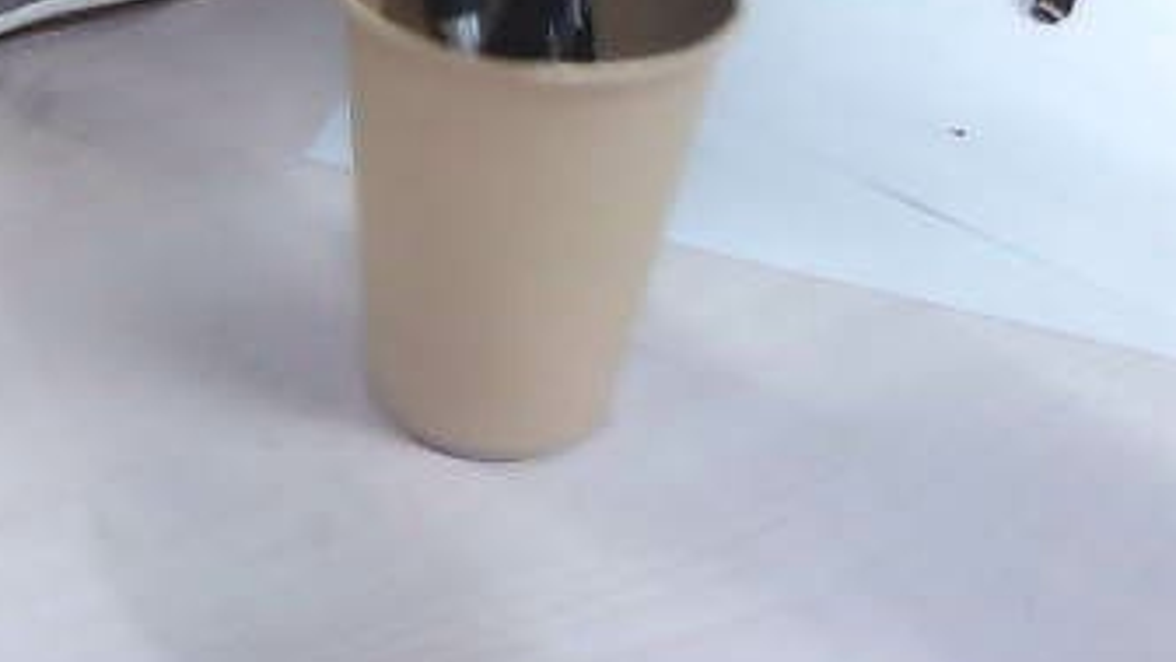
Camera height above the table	222 mm
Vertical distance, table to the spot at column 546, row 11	82 mm
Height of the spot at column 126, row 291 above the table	0 mm
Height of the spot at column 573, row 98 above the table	88 mm
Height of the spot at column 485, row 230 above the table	56 mm
